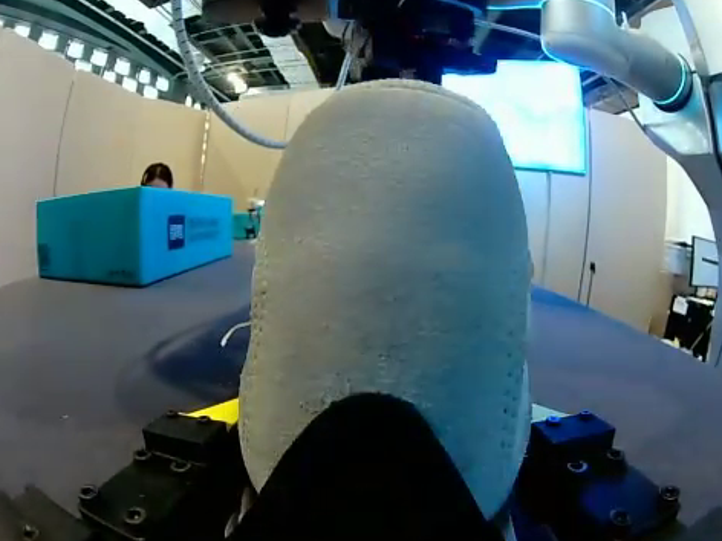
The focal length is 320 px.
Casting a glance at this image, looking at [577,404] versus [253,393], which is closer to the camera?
[253,393]

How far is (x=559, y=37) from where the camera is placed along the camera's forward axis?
0.984 ft

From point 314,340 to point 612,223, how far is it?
2.695 metres

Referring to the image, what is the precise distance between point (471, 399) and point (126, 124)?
272.9 cm

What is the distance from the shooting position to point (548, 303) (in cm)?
40.6

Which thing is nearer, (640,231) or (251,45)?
(640,231)

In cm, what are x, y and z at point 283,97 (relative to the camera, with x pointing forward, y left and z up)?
(236.3, 65.9, 143.8)

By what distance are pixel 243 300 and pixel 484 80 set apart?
1759mm

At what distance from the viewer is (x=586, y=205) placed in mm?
1947

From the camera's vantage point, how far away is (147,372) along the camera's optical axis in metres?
0.176

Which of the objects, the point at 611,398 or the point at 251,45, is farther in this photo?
the point at 251,45

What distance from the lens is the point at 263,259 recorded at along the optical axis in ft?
0.251

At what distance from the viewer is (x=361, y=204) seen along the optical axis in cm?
6.9

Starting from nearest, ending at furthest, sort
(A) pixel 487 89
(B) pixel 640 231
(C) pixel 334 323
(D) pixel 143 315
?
(C) pixel 334 323 → (D) pixel 143 315 → (A) pixel 487 89 → (B) pixel 640 231

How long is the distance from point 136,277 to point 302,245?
435 millimetres

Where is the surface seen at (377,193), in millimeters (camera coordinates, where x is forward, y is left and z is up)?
(68, -3, 17)

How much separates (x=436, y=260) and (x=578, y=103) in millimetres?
1849

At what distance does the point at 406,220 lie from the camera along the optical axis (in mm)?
67

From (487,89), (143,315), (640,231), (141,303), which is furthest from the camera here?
(640,231)

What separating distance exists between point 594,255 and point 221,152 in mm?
3192

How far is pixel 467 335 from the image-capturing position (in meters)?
0.066

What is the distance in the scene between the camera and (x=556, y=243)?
2.036 meters

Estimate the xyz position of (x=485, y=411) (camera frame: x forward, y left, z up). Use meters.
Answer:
(0.066, -0.029, -0.033)
